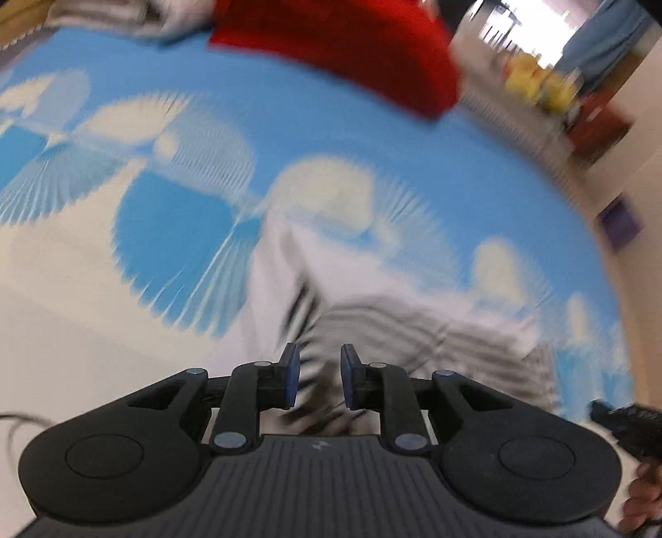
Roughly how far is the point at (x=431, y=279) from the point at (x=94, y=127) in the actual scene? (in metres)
approx 0.437 m

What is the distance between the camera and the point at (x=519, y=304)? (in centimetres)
Close to 37.1 cm.

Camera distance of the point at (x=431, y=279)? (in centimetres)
Depth: 32.4 cm.

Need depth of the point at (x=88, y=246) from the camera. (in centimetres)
Maybe 20.4 cm.

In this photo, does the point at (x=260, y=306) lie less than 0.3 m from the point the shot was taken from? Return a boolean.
true

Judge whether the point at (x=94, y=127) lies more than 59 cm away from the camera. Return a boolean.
false

